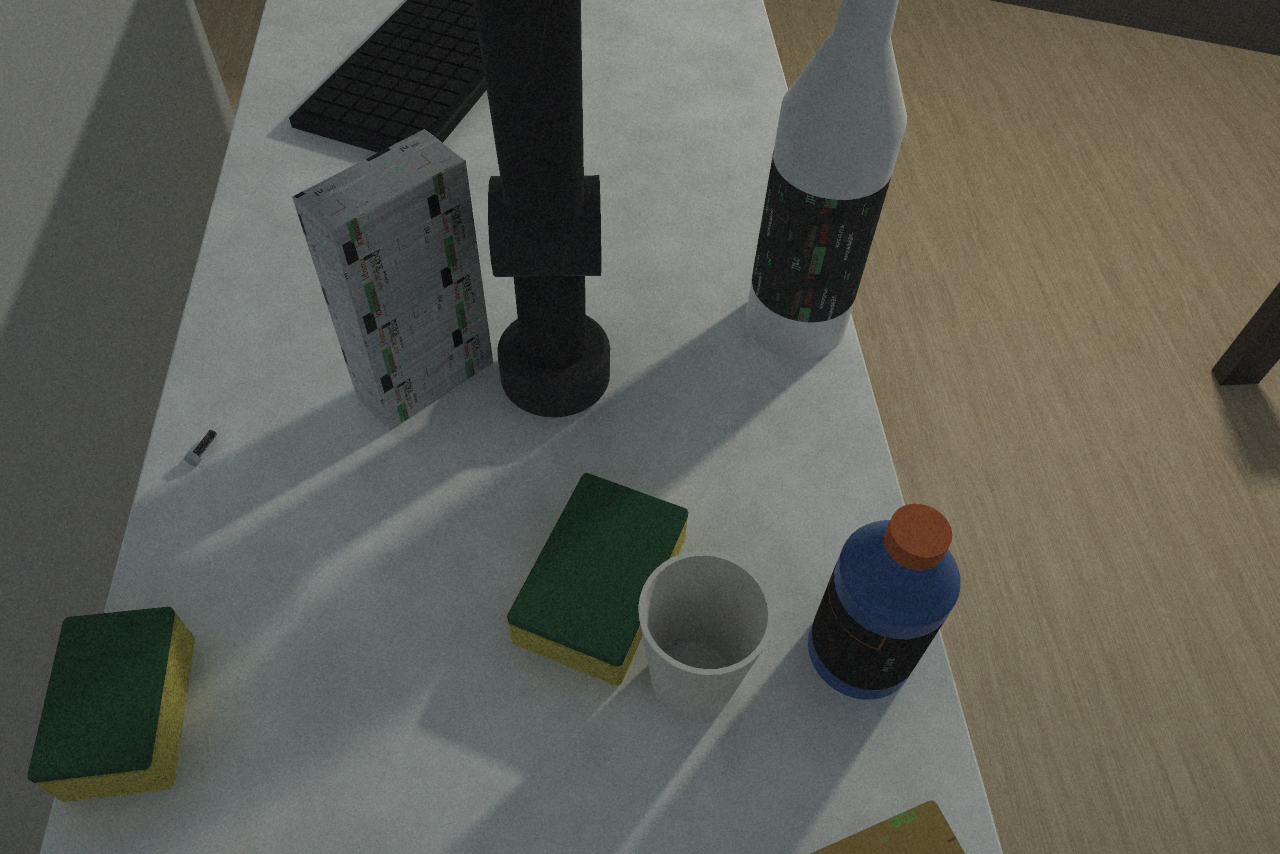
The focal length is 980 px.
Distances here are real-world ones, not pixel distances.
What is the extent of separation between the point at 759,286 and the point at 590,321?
0.399ft

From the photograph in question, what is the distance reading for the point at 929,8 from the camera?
2.674 metres

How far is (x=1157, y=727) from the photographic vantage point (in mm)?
1494

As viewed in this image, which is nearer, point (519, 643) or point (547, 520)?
point (519, 643)

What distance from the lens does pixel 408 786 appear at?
0.532 meters

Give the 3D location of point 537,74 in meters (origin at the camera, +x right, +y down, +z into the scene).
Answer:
(-0.045, -0.155, 0.431)

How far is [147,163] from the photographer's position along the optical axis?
3.957 ft

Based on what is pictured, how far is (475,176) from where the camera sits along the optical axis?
0.832m

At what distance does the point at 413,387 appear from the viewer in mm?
661

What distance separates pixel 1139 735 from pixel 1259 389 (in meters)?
0.812

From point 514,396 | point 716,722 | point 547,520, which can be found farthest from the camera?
point 514,396

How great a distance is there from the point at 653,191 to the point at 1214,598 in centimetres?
132.5

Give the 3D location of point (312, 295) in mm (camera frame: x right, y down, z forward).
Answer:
(-248, -100, 745)

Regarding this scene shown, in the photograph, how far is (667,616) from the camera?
1.808 ft

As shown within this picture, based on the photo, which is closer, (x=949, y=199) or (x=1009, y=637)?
(x=1009, y=637)

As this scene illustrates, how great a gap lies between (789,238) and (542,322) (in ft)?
0.554

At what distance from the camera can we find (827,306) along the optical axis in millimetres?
679

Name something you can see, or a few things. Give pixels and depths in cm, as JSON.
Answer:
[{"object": "box", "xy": [401, 274], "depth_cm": 58.5}, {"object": "sponge", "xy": [596, 577], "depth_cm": 57.2}]
